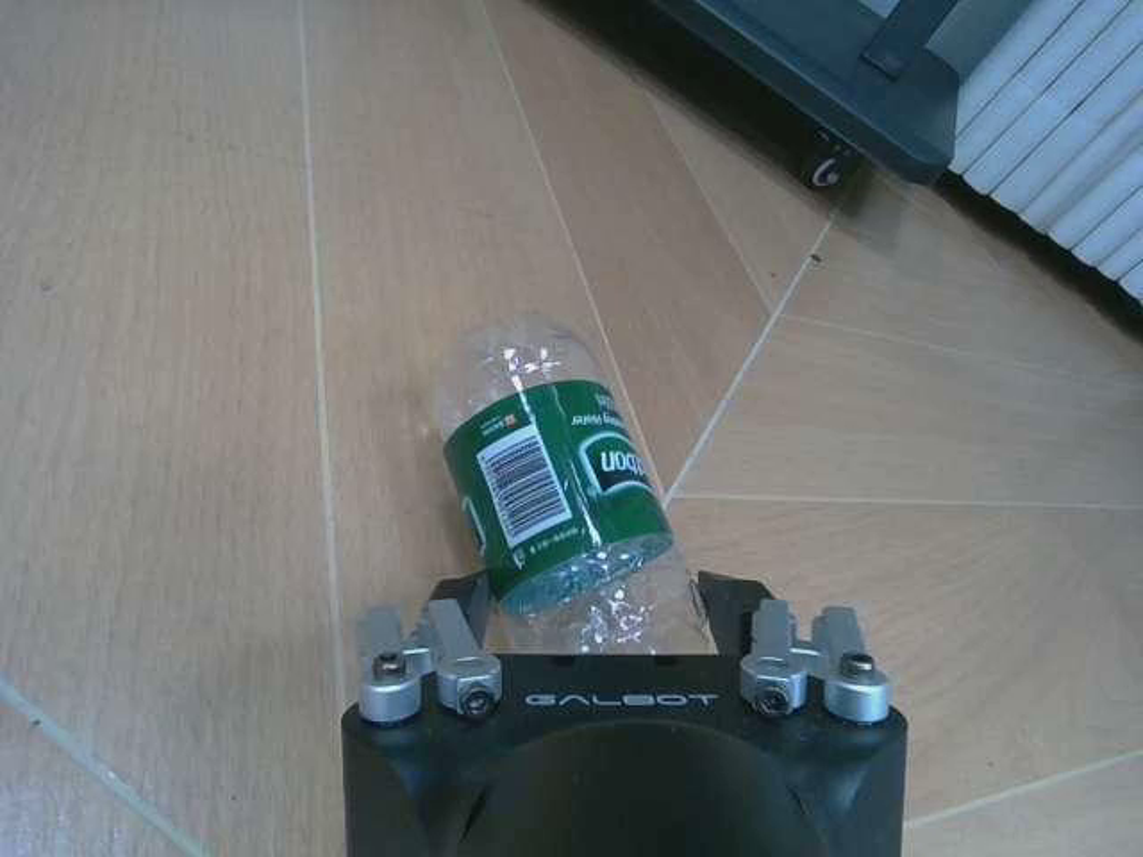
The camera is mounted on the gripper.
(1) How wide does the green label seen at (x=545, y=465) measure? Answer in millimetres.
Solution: Roughly 54 mm.
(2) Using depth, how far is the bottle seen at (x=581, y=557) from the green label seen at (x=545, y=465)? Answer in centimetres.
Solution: Roughly 2.9 cm.
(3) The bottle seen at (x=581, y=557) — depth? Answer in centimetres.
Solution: Roughly 18.7 cm.
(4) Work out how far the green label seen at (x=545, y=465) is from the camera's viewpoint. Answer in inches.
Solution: Roughly 7.8 in.
